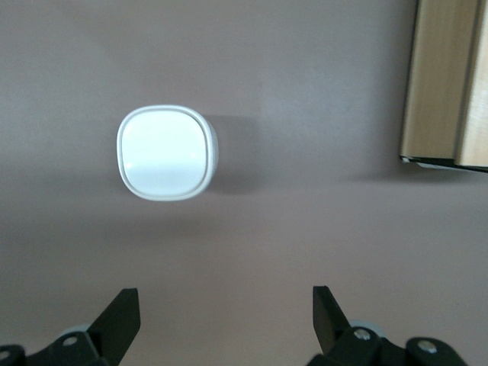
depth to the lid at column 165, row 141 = 39.6 centimetres
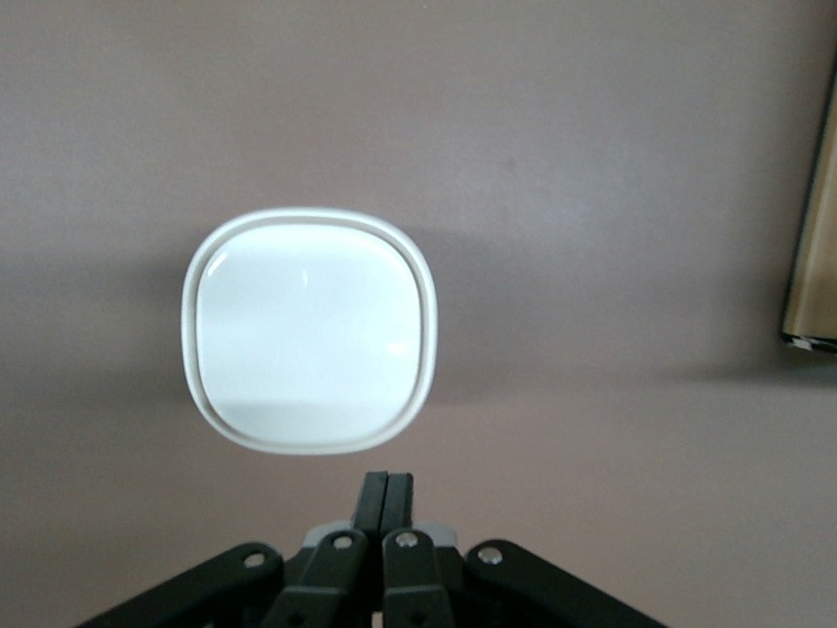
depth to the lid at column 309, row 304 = 25.8 centimetres
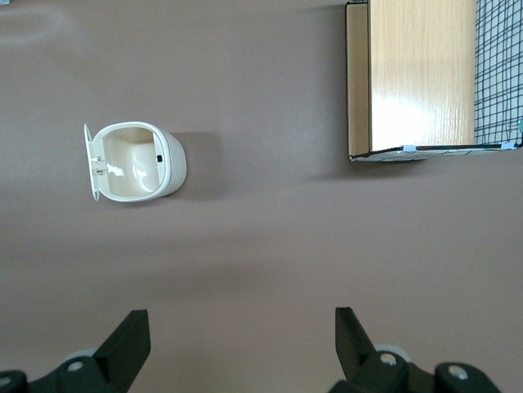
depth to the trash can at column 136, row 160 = 57.5 centimetres
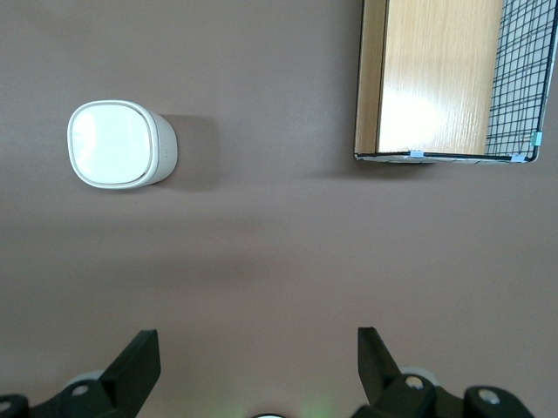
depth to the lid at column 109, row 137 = 49.1 centimetres
